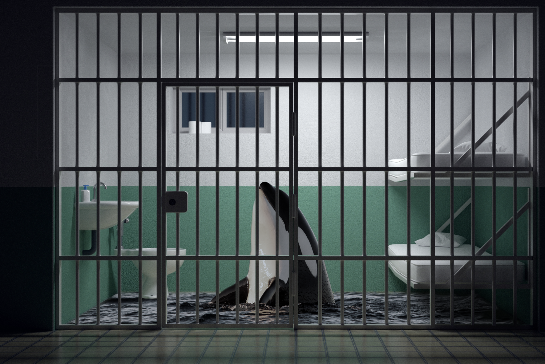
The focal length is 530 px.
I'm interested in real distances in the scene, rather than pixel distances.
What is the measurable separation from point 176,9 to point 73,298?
8.88ft

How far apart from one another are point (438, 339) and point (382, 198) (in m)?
2.48

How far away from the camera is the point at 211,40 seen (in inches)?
240

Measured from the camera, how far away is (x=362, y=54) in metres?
6.37

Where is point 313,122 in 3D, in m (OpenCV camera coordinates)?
(0.49, -0.71, 6.36)

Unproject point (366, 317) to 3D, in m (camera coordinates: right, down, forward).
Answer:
(0.83, 1.20, 4.66)

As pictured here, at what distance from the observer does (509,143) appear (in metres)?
5.35

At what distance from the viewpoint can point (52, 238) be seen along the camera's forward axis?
4.29m

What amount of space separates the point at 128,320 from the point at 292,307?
1.55m

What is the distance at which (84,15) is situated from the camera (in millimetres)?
5171

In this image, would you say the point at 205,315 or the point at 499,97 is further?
the point at 499,97

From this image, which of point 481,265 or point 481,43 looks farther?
point 481,43

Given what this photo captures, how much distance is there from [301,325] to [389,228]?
2.44 metres

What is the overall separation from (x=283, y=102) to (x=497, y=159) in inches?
110

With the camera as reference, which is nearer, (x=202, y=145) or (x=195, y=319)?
(x=195, y=319)

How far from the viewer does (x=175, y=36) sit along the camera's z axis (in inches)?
227

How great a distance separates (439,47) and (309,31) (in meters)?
1.74

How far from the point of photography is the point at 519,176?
4.27 meters

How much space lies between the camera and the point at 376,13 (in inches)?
181

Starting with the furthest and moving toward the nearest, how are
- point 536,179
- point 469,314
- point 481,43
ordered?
point 481,43 > point 469,314 > point 536,179

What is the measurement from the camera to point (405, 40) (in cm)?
606

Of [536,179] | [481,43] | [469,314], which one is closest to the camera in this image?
[536,179]

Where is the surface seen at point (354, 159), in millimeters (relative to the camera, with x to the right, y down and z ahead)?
(996, -275, 6336)
